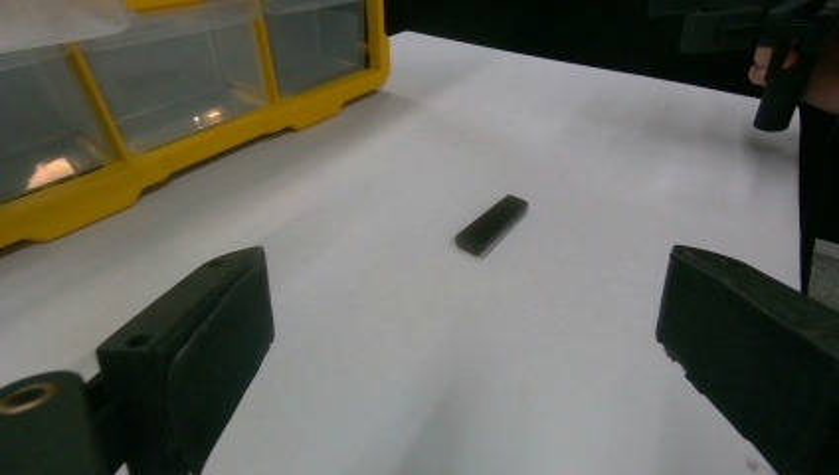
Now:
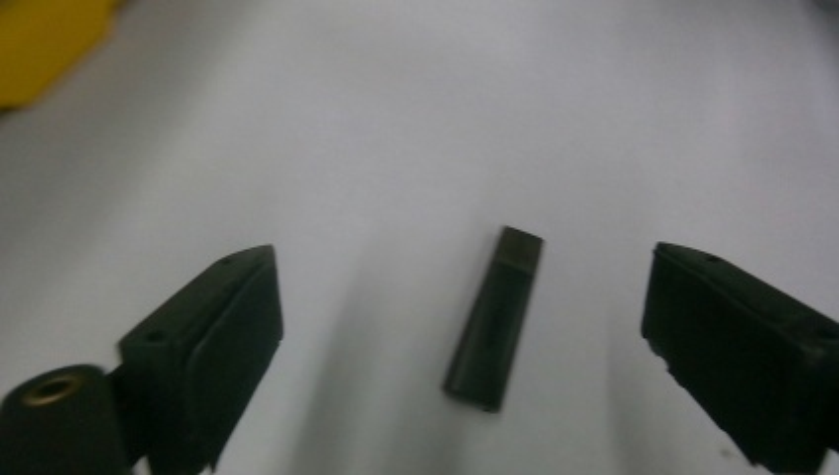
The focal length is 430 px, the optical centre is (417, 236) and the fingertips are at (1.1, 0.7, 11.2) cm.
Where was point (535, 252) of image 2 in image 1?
[521, 205]
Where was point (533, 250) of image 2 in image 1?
[520, 204]
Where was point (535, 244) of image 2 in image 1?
[522, 203]
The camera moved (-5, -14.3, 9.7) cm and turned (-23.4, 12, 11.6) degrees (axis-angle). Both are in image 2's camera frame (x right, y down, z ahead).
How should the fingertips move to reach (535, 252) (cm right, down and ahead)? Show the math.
Match in image 1: (521, 205)
Lens distortion: small
Corrected for the turn = (521, 205) rotated by (23.4, -12, -11.6) degrees = (407, 2)
Shift in y = 2 − 252 = -250 px
Pixels from centre = 2 − 236 = -234 px
Depth = (focal length × move down − pixels from centre × move ahead) / shift = (430 × (-14.3) − (-234) × 9.7) / (-250) = (-6149 − (-2269.8)) / (-250) = -3879.2 / (-250) = 15.5 cm
Right of the camera = (x − centre x) × depth / focal length = (535 − 417) × 15.5 / 430 = 4.3 cm
Down from the camera = (y − centre y) × depth / focal length = (252 − 236) × 15.5 / 430 = 0.6 cm
From the fingertips = (right, down, depth) − fingertips = (4.3, 0.6, 15.5) − (1.1, 0.7, 11.2) = (3.2, -0.1, 4.3) cm
Would closing now pinch that exact spot? no
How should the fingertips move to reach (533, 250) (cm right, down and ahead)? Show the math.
Match in image 1: (520, 204)
Lens distortion: small
Corrected for the turn = (520, 204) rotated by (23.4, -12, -11.6) degrees = (406, 1)
Shift in y = 1 − 250 = -249 px
Pixels from centre = 1 − 236 = -235 px
Depth = (focal length × move down − pixels from centre × move ahead) / shift = (430 × (-14.3) − (-235) × 9.7) / (-249) = (-6149 − (-2279.5)) / (-249) = -3869.5 / (-249) = 15.5 cm
Right of the camera = (x − centre x) × depth / focal length = (533 − 417) × 15.5 / 430 = 4.2 cm
Down from the camera = (y − centre y) × depth / focal length = (250 − 236) × 15.5 / 430 = 0.5 cm
From the fingertips = (right, down, depth) − fingertips = (4.2, 0.5, 15.5) − (1.1, 0.7, 11.2) = (3.1, -0.2, 4.3) cm
Would closing now pinch that exact spot? no
